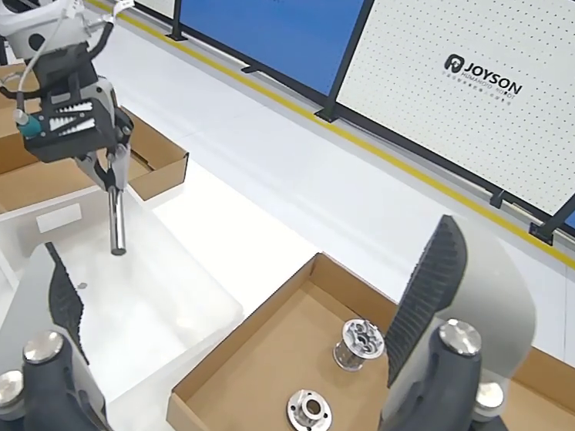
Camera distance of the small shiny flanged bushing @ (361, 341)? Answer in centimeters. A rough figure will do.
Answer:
50 cm.
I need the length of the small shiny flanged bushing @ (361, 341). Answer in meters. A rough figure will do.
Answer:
0.07 m.
